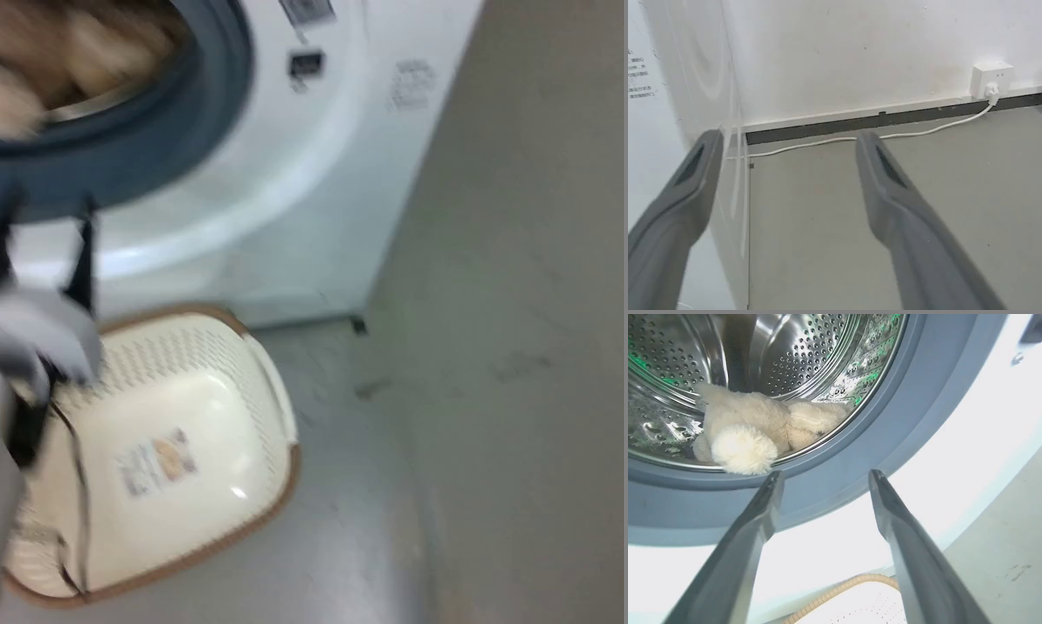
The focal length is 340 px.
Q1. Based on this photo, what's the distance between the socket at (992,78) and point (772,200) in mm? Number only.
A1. 697

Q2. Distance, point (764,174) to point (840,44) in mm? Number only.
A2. 397

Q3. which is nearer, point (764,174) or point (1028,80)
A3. point (764,174)

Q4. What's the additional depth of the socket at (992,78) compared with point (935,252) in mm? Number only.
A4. 919

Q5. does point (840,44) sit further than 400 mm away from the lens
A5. yes

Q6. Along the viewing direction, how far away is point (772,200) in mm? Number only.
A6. 813

